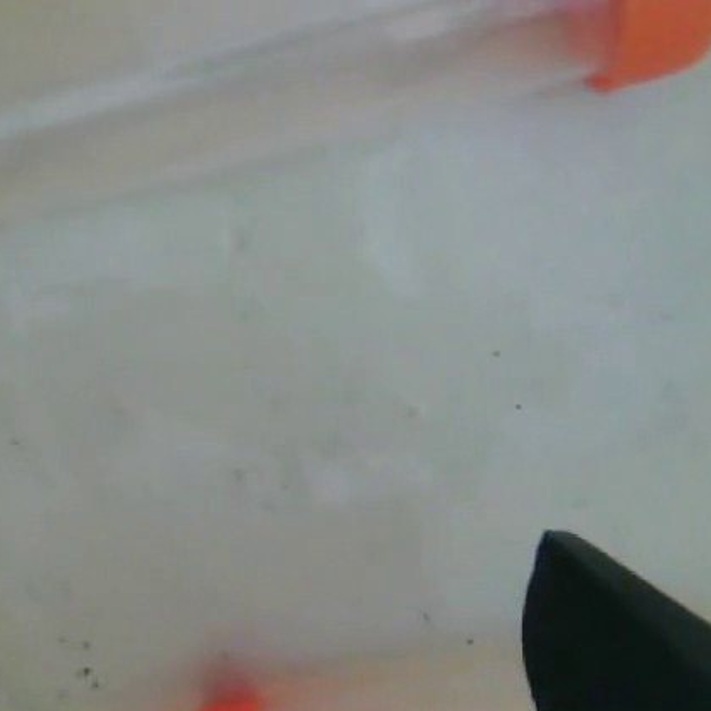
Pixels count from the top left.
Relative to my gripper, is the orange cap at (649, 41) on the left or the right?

Right

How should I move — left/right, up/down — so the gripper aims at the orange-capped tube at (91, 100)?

Left 25 mm and up 66 mm

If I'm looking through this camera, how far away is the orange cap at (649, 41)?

Around 110 mm

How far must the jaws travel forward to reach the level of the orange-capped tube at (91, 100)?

Around 38 mm

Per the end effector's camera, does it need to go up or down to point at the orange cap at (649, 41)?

Up

